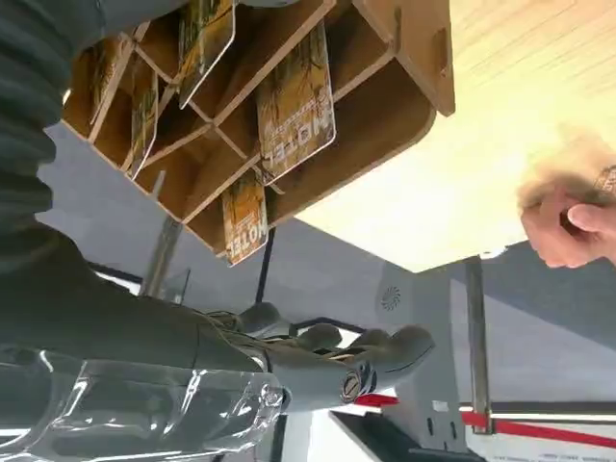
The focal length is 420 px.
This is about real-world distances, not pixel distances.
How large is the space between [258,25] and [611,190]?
1.216 feet

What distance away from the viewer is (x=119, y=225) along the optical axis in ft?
7.835

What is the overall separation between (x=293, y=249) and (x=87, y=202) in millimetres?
1102

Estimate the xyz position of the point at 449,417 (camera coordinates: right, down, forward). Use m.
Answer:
(0.430, 0.569, 1.235)

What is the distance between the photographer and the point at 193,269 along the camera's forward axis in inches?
111.42

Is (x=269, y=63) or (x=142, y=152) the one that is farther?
(x=142, y=152)

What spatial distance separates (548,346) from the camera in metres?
3.560

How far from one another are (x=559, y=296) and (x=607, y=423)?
3583mm

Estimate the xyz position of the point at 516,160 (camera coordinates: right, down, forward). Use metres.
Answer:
(0.189, -0.064, 0.366)

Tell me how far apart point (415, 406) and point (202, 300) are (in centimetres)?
246.6

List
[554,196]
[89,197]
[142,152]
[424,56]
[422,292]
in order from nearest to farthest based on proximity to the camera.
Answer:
1. [424,56]
2. [142,152]
3. [554,196]
4. [422,292]
5. [89,197]

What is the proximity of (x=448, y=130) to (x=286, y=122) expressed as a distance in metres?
0.199

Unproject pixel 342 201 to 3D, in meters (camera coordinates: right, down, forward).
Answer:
(0.039, -0.033, 0.464)

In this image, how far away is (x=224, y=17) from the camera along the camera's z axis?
0.165 m

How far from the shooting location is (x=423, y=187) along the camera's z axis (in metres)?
0.419

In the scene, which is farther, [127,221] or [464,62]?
[127,221]

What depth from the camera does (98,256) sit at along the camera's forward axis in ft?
9.374

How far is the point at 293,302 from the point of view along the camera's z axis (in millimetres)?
3247

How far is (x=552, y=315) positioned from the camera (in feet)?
9.342

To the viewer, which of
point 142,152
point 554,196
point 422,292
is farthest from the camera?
point 422,292

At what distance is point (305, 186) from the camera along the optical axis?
0.217 m

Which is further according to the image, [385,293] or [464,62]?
[385,293]

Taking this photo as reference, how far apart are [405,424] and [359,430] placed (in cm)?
14.2
